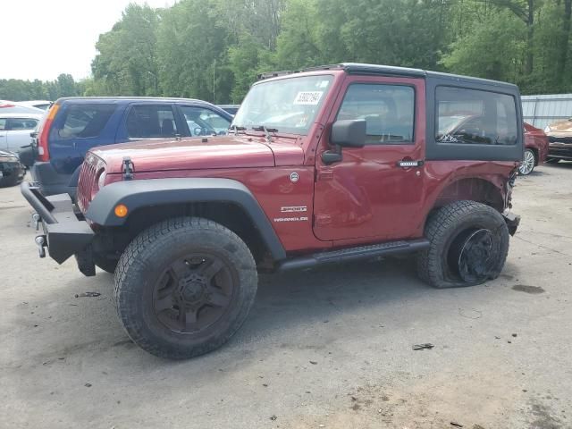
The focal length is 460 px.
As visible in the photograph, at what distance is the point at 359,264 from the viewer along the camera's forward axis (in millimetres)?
5023

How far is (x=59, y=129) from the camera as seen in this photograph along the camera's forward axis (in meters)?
6.27

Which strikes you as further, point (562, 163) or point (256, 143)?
point (562, 163)

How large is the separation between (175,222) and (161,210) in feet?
0.62

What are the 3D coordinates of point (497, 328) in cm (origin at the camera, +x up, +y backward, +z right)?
(-89, -359, 165)

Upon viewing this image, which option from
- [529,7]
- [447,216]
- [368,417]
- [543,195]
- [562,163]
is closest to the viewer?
[368,417]

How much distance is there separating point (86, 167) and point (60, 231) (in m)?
0.94

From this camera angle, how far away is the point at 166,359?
10.2 ft

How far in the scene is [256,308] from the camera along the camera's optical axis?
13.0 ft

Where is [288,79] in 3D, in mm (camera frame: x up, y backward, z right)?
(1175, -4023, 20)

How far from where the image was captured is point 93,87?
6912cm

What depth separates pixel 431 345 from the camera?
10.9ft

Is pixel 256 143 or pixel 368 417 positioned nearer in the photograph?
pixel 368 417

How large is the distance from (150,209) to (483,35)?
83.9ft

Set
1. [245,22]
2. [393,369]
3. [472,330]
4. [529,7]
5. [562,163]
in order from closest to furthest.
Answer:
[393,369], [472,330], [562,163], [529,7], [245,22]

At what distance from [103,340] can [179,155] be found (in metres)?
1.49

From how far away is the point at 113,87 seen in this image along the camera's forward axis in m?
57.6

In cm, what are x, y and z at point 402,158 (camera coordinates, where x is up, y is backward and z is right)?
(46, -382, 97)

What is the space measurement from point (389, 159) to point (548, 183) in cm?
848

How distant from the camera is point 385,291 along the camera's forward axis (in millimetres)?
4305

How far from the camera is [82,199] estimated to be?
11.7 feet

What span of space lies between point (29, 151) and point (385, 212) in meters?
5.37
